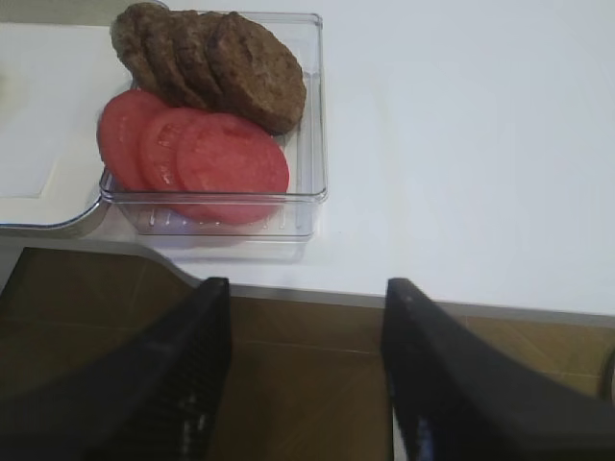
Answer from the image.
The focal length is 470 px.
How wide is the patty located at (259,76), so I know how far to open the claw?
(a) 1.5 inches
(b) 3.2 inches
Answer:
b
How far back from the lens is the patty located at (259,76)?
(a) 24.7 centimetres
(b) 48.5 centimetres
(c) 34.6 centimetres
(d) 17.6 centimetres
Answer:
c
